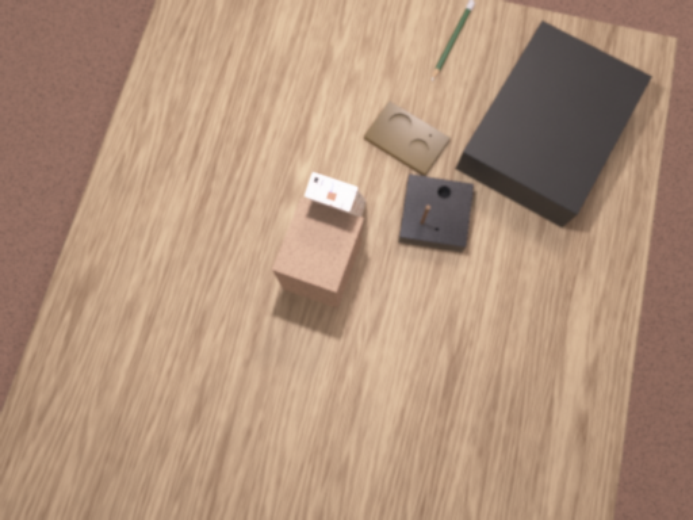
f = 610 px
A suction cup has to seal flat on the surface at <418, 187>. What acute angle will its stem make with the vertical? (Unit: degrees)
0

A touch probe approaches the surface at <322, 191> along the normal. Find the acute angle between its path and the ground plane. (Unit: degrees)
74

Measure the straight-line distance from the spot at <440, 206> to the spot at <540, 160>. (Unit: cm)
13.9

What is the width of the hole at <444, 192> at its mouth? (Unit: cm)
1.9

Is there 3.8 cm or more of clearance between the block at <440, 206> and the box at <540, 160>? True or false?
False.

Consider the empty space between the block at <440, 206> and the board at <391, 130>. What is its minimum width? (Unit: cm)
1.0

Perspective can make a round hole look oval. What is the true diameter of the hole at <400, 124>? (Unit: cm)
3.3

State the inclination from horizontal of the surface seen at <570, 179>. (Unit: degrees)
0

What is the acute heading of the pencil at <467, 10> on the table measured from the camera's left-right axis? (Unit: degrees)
63

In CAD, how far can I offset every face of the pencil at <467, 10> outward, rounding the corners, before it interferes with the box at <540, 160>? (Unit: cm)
8.9

